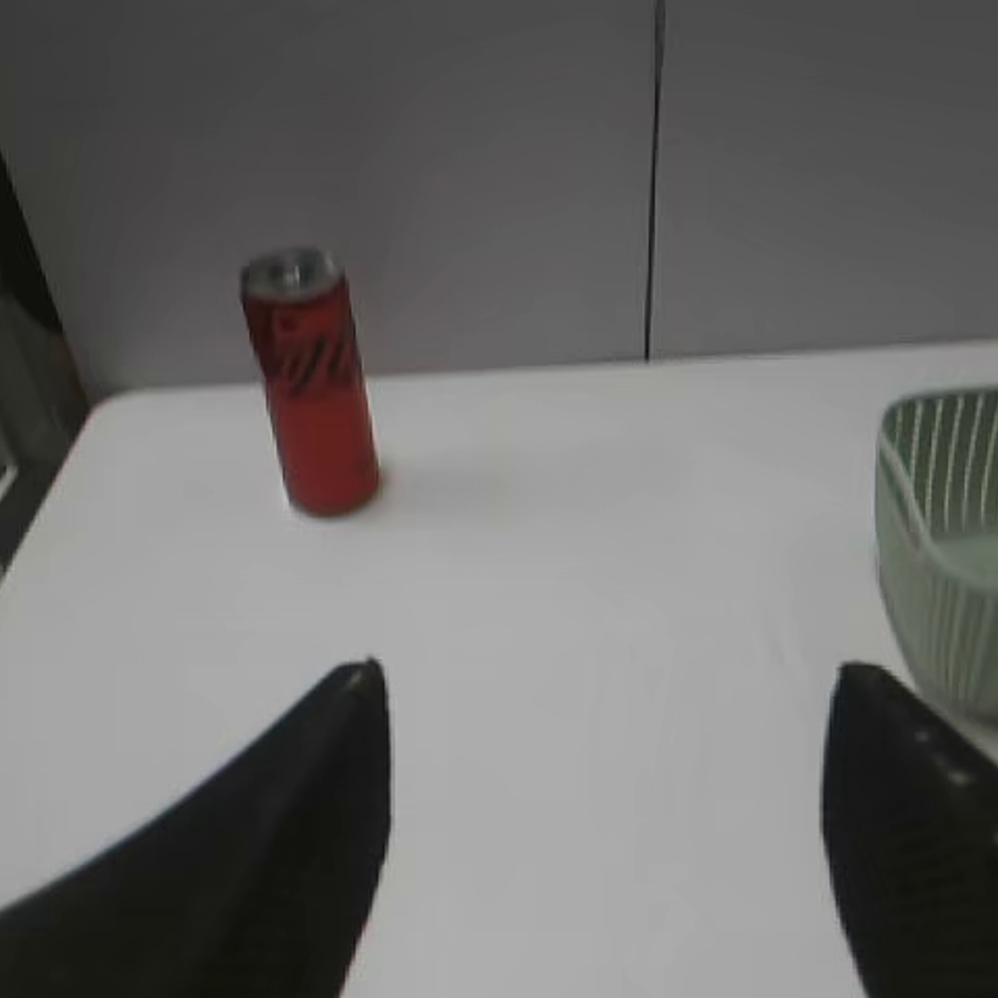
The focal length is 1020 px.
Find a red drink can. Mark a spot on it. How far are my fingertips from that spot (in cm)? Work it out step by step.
Where the fingertips would meet: pixel (605, 767), depth ≈ 12.0 cm
Red drink can: pixel (294, 290), depth ≈ 53.6 cm
Forward = object depth − fingertip depth = 53.6 − 12.0 = 41.6 cm
Right of the fingertips ≈ -15.3 cm
Down from the fingertips ≈ -12.7 cm
Total distance = √(forward² + right² + down²) = √(41.6² + (-15.3)² + (-12.7)²) = 46.1 cm
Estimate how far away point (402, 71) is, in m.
0.60
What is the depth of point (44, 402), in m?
1.27
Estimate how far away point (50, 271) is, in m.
0.64
